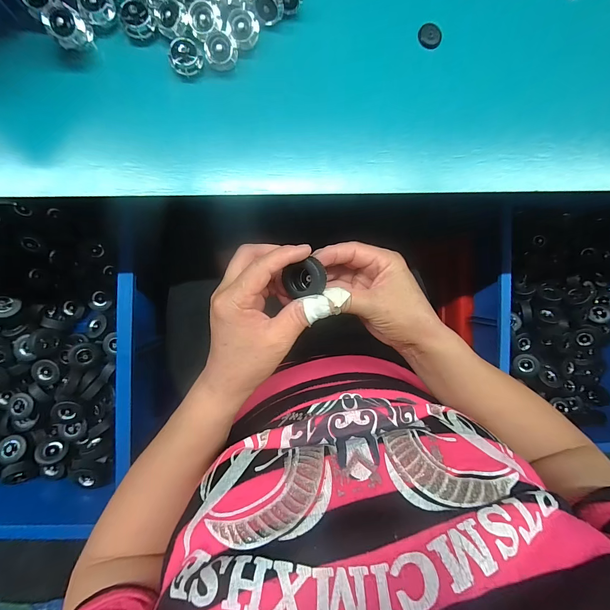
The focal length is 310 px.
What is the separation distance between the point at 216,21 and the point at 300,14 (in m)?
0.070

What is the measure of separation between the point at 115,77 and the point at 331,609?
0.385 meters

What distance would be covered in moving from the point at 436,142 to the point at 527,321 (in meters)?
0.391

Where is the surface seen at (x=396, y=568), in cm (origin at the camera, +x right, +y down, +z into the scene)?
(4.8, 13.6, 16.2)

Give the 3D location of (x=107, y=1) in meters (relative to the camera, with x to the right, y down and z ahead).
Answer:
(-0.149, -0.230, 0.225)

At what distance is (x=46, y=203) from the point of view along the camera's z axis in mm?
423

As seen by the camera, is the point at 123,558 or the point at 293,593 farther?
the point at 123,558

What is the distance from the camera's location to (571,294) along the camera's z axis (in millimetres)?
519

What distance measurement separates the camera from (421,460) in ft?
0.691

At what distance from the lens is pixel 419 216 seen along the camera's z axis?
24.76 inches

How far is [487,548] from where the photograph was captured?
0.519 feet

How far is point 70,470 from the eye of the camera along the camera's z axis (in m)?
0.454

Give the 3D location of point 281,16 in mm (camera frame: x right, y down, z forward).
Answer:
(-19, -238, 244)

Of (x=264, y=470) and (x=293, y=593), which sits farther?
(x=264, y=470)

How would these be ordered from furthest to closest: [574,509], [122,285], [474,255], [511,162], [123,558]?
[474,255] → [122,285] → [511,162] → [123,558] → [574,509]

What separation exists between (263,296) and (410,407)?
162 millimetres

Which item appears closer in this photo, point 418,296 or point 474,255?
point 418,296

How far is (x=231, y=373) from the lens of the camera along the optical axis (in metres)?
0.240

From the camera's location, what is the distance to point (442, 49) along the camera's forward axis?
0.275m

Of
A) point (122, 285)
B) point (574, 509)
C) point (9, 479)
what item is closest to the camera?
point (574, 509)

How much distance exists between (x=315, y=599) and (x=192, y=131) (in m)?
0.319

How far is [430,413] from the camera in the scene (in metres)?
0.260
